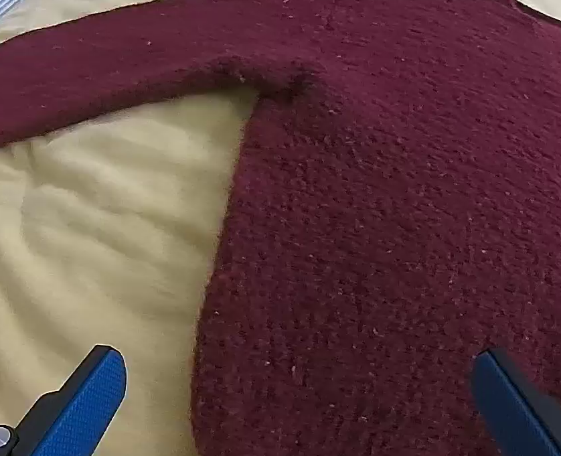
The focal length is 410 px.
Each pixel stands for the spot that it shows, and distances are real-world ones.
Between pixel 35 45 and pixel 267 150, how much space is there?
0.280 metres

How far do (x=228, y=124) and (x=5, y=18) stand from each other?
0.411 metres

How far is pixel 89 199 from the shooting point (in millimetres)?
214

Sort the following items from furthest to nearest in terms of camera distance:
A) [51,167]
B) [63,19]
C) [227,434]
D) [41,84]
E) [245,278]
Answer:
[63,19]
[41,84]
[51,167]
[245,278]
[227,434]

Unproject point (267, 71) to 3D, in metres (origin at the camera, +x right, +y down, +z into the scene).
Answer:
(-0.008, -0.089, 0.224)

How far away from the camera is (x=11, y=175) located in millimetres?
240

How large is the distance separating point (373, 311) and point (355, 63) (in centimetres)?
15.6

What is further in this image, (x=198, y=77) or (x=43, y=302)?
(x=198, y=77)

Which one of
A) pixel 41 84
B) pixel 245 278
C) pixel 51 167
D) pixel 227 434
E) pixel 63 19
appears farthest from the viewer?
pixel 63 19

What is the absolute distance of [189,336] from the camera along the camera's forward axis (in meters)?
0.173

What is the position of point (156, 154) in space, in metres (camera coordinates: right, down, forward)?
(-0.070, -0.041, 0.224)

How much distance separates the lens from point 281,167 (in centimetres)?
20.0

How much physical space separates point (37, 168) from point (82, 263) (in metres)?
0.089

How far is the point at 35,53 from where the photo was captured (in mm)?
301

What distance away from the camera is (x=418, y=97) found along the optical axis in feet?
0.734

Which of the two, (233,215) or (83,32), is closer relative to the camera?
(233,215)

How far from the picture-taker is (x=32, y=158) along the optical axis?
240mm

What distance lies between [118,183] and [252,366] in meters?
0.126

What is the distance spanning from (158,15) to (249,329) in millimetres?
271

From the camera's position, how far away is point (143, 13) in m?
0.306

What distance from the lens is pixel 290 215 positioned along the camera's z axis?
7.33 inches

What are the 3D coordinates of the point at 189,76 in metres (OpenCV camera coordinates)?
(-0.057, -0.093, 0.239)

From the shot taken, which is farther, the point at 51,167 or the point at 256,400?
the point at 51,167
